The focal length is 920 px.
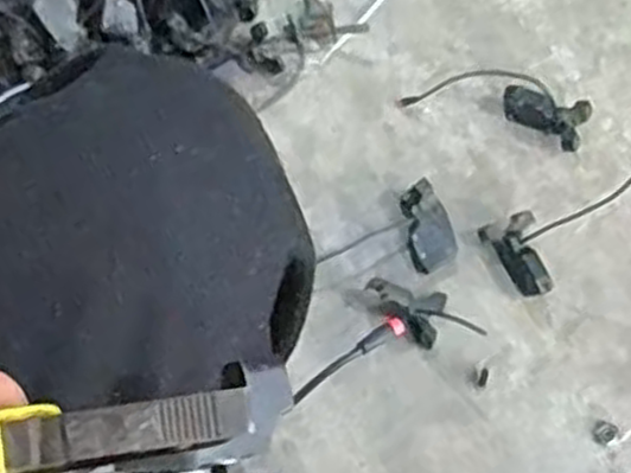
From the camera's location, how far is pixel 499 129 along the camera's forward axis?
89.5cm

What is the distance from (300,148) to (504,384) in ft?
0.95

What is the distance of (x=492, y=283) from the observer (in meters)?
0.84

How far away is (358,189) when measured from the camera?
2.885 ft

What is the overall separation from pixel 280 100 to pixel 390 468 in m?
0.37

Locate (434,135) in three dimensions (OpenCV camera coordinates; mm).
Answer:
(116, -98, 903)

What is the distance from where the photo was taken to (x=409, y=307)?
79.8 cm

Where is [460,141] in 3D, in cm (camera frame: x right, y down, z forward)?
(14.0, -9.1, 89.6)

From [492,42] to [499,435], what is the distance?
1.297 ft

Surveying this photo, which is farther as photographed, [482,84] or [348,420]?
[482,84]

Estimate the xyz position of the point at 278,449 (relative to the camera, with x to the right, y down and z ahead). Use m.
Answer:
(-0.032, 0.184, 0.785)

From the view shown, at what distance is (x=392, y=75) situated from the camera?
0.92 m

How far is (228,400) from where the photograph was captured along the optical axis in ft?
0.74

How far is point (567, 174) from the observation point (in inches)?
34.84

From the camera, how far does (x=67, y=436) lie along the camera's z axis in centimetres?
22.5

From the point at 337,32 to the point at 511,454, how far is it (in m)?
0.44

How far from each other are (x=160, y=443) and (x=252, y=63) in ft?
2.35

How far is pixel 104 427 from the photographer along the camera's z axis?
0.22 meters

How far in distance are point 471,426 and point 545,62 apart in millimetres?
374

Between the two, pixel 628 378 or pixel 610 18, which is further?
pixel 610 18
